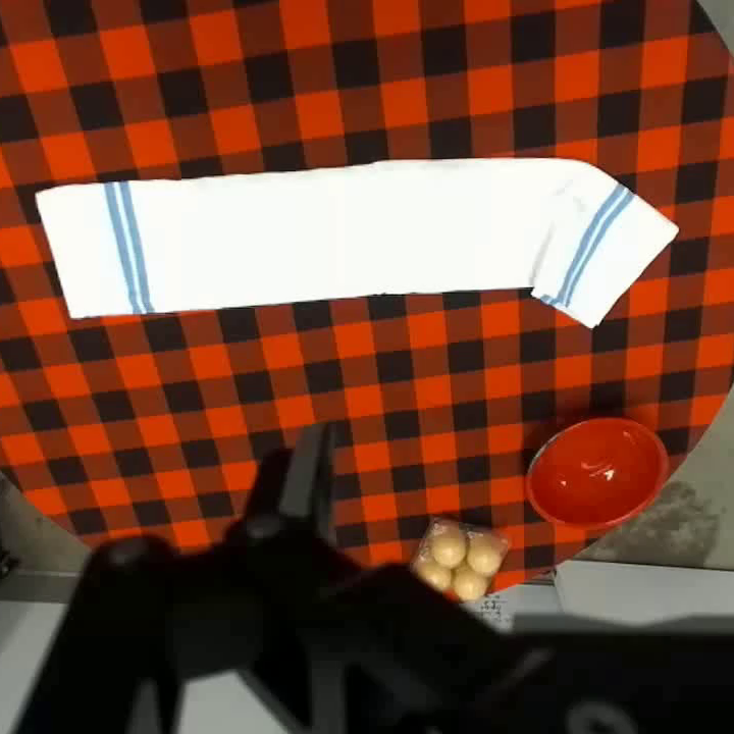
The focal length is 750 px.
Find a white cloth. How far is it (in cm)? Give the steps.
Location: (490, 222)
Opposite edges: (46, 233), (667, 244)
Size in pixels = √((667 − 46)² + (244 − 233)²) = 621 px
Actual size ≈ 62.8 cm
Depth = focal length × actual size ÷ size in pixels = 750 × 62.8 ÷ 621 = 75.8 cm
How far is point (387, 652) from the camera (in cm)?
8.6
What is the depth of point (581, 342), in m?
0.83
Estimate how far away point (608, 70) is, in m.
0.69
